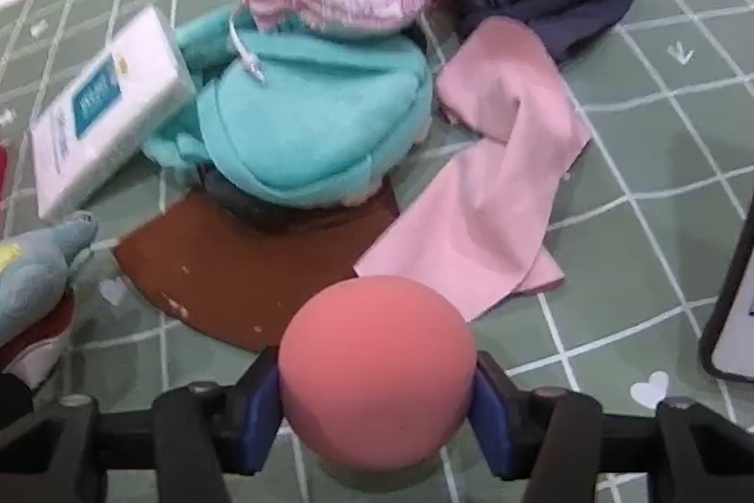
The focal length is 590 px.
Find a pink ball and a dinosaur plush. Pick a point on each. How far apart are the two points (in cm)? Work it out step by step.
Pink ball: pixel (377, 360), depth ≈ 12.6 cm
Dinosaur plush: pixel (14, 282), depth ≈ 14.0 cm
Difference across the image ≈ 10.1 cm
Depth difference = 14.0 − 12.6 = 1.4 cm
Total distance = √(difference across the image² + depth difference²) = √(10.1² + 1.4²) = 10.2 cm
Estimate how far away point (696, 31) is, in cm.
26.0
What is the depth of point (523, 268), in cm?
19.6
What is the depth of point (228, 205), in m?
0.226
